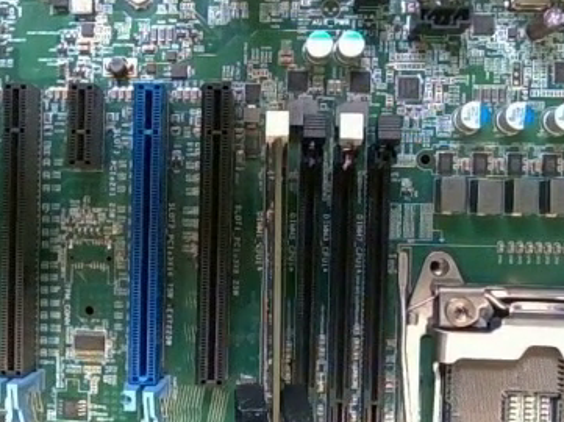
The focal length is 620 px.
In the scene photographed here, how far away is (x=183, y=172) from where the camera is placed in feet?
0.621

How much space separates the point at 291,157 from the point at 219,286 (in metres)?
0.045

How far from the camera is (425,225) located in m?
0.190

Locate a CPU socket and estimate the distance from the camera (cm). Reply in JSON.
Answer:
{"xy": [535, 385], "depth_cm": 18.8}

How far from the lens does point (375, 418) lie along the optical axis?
186 millimetres

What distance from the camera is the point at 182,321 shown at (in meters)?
0.188

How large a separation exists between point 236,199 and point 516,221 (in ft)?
0.275

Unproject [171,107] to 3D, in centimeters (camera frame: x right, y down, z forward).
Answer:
(-3.5, -3.2, 19.0)

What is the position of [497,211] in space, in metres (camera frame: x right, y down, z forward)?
(0.062, 0.000, 0.186)

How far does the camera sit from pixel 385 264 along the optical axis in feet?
0.612

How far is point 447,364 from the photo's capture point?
18.7 cm

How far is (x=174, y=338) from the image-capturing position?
7.40 inches

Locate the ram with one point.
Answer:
[277, 300]

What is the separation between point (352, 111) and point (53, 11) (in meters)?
0.099

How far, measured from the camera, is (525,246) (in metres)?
0.191

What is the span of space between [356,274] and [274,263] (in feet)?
0.083
